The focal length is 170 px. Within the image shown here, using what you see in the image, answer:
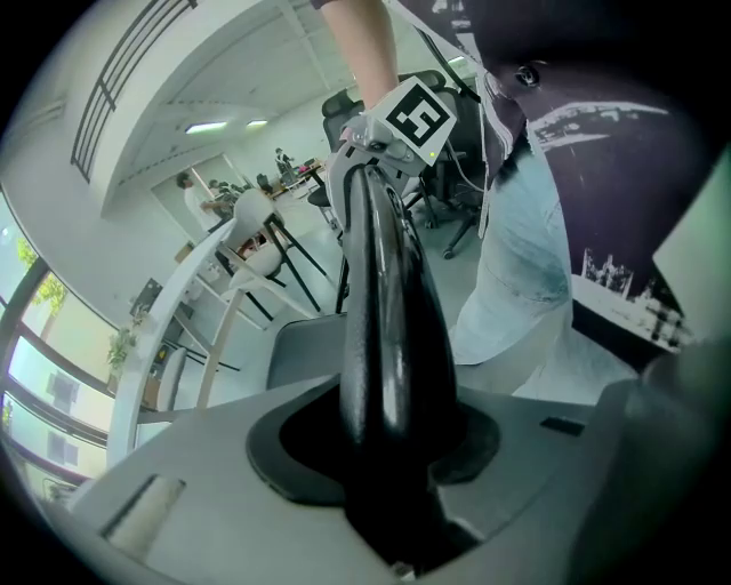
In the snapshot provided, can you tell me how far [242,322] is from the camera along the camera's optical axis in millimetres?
1382

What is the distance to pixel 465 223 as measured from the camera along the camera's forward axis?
1047 mm

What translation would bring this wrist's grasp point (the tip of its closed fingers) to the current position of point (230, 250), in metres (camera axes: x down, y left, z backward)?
(-0.227, 0.629, -0.541)

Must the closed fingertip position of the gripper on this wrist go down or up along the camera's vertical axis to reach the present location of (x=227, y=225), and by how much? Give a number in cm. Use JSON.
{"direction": "up", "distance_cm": 31.2}

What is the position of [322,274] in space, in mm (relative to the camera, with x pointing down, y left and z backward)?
(-122, 381, -1434)

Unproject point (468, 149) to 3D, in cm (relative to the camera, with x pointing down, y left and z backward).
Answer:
(-101.3, -73.0, -93.6)

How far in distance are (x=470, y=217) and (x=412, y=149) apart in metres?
1.16

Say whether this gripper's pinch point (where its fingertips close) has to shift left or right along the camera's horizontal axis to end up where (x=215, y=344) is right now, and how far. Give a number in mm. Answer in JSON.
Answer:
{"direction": "left", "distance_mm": 704}

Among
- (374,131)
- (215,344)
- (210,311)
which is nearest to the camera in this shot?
(374,131)

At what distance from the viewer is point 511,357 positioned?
0.66 meters

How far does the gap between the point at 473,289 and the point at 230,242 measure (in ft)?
5.32

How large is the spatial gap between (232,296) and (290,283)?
66.1 centimetres

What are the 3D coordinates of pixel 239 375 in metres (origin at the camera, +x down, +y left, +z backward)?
(0.655, 0.972, -1.052)

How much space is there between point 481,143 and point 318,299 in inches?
69.40

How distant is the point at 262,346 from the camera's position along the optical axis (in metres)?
1.15

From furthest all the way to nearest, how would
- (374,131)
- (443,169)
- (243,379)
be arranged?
(243,379), (443,169), (374,131)

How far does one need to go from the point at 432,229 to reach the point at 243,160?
7.33m

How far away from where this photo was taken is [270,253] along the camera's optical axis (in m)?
0.96

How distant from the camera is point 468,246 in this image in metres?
1.10

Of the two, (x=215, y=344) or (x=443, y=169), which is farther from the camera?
(x=443, y=169)

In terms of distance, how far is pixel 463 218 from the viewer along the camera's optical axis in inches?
49.69

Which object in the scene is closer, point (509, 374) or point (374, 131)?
point (374, 131)

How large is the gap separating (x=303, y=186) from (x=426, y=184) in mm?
4847

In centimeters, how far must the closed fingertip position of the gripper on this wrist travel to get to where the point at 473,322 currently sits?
45.0

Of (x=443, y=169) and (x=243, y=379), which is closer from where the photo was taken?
(x=443, y=169)

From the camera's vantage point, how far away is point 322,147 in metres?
5.09

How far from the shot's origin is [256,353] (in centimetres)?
112.6
